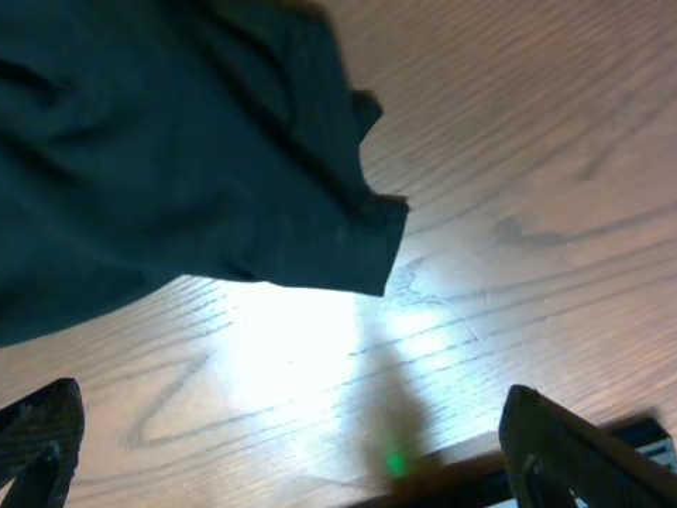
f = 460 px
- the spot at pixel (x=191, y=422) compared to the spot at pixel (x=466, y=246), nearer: The spot at pixel (x=466, y=246).
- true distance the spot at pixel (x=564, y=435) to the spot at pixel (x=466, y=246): 9 in.
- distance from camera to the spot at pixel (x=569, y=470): 3 in.
